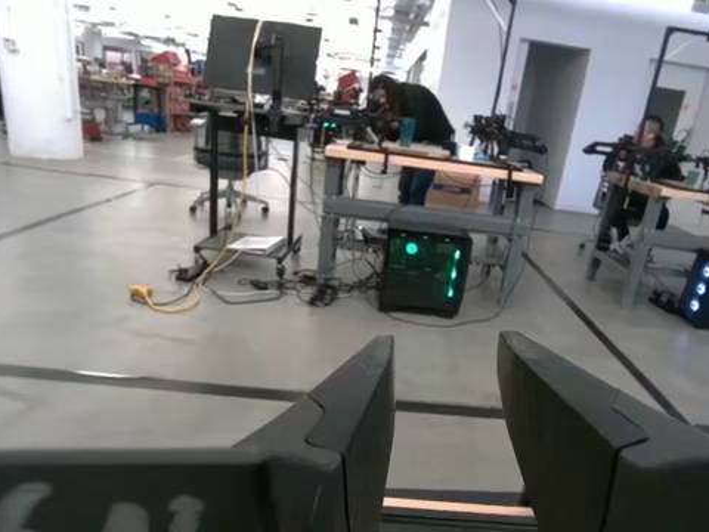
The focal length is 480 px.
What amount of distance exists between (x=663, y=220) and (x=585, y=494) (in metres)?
3.621

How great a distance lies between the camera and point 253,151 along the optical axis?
2.811 meters

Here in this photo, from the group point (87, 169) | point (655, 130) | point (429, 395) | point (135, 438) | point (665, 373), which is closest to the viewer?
point (135, 438)

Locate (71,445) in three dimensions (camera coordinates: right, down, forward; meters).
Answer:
(-0.833, 0.533, 1.489)

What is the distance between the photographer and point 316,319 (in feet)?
7.953

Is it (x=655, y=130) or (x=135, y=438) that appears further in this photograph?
(x=655, y=130)

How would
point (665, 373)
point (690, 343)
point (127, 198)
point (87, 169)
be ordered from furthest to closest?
1. point (87, 169)
2. point (127, 198)
3. point (690, 343)
4. point (665, 373)

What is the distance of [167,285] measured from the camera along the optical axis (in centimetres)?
262.7

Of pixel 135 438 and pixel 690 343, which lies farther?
pixel 690 343

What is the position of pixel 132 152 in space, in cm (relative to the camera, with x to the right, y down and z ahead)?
(-250.3, -128.4, 568.9)

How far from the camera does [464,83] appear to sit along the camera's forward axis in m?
5.191

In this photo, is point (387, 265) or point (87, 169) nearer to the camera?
point (387, 265)

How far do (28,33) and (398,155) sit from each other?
4.127 meters

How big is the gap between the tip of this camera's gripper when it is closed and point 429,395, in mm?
1874

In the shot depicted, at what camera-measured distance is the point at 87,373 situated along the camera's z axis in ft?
6.006

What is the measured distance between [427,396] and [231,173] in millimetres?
1994

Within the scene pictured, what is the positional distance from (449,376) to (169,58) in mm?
5177

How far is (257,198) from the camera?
3.771 meters

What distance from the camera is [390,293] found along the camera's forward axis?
2615 millimetres

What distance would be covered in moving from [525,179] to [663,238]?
1.145 metres

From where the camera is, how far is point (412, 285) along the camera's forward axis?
101.93 inches

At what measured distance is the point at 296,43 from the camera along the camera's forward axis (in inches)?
108.62

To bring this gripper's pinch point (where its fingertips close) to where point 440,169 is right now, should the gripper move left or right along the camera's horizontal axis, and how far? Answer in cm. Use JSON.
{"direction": "right", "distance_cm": 43.7}

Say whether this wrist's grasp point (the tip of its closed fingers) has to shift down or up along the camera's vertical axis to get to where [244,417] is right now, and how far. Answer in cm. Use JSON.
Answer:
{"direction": "down", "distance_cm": 49.8}

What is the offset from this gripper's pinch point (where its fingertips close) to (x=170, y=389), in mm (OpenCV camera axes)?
(-677, 425, 1678)

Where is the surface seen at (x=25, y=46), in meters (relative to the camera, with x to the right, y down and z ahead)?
(-2.985, -2.007, 4.670)

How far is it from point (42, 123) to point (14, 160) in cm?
45.6
